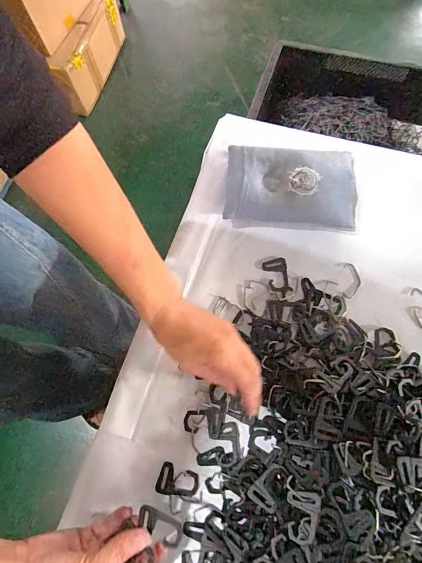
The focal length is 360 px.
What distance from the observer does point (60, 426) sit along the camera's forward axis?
100.4cm

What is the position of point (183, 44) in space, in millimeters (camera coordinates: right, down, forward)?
(-118, -1000, 1519)

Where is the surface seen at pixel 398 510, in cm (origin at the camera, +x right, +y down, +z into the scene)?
(17.0, 20.9, 32.8)

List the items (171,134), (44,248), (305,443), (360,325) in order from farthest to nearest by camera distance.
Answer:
(171,134) → (44,248) → (360,325) → (305,443)

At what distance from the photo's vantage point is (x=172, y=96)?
4.593 ft

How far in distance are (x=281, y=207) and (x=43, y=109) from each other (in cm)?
29.2

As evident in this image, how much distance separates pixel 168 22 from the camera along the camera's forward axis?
159.5 centimetres

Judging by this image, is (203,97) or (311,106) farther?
(203,97)

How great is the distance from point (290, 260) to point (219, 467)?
25.4 centimetres

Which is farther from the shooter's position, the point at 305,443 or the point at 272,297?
the point at 272,297

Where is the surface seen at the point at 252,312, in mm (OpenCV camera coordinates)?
(50, 38, 439)

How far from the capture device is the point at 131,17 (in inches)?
62.23

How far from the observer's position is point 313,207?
460 mm

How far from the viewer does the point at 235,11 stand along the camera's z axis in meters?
1.50

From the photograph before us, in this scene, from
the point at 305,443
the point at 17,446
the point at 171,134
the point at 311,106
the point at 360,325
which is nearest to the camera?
the point at 305,443

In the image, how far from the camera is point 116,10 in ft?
4.33

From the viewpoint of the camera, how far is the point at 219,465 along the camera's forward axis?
38.2cm

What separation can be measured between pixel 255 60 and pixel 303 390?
4.626 ft

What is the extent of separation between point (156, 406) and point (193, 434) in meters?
0.05

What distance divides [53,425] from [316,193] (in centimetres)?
93.8

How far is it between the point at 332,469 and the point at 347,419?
0.05 meters

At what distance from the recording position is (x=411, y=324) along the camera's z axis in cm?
42.4

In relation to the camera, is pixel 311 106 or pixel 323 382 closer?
pixel 323 382
